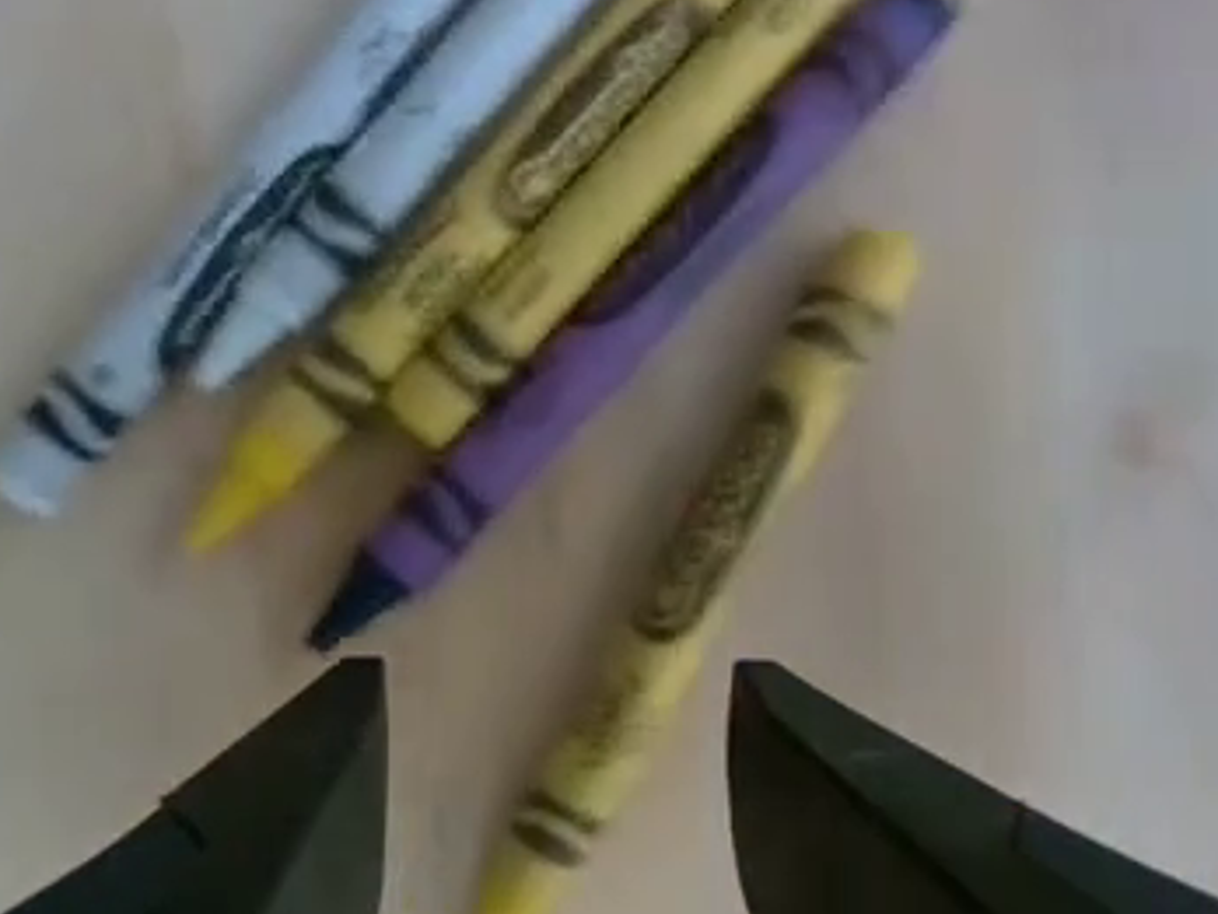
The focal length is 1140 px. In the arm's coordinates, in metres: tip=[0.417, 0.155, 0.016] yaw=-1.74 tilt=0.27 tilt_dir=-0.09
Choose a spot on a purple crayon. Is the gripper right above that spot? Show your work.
Purple crayon: pixel (771, 159)
Spot straight below the gripper: (573, 695)
Offset right in the picture ≈ 0.019 m
Offset up in the picture ≈ 0.056 m
Picture right, in the arm's axes = (cos(yaw), sin(yaw)) = (cos(-1.74), sin(-1.74)) = (-0.168, -0.986)
Picture up, in the arm's axes = (-sin(yaw), cos(yaw)) = (0.986, -0.168)
Move = offset right × picture right + offset up × picture up = 0.019 × (-0.168, -0.986) + 0.056 × (0.986, -0.168) = (0.052, -0.028) m
New position = tip + move = (0.417, 0.155) + (0.052, -0.028) = (0.469, 0.127) m
Length of the move = √(0.052² + (-0.028)²) = 0.059 m
Lined up (within 0.02 m)? 0.059 ≥ 0.02, so no
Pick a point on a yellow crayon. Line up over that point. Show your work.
Yellow crayon: pixel (855, 295)
Spot straight below the gripper: (573, 695)
Offset right in the picture ≈ 0.028 m
Offset up in the picture ≈ 0.042 m
Picture right, in the arm's axes = (cos(yaw), sin(yaw)) = (cos(-1.74), sin(-1.74)) = (-0.168, -0.986)
Picture up, in the arm's axes = (-sin(yaw), cos(yaw)) = (0.986, -0.168)
Move = offset right × picture right + offset up × picture up = 0.028 × (-0.168, -0.986) + 0.042 × (0.986, -0.168) = (0.037, -0.035) m
New position = tip + move = (0.417, 0.155) + (0.037, -0.035) = (0.454, 0.120) m
Length of the move = √(0.037² + (-0.035)²) = 0.051 m
Lined up before moving (within 0.02 m)? 0.051 ≥ 0.02, so no
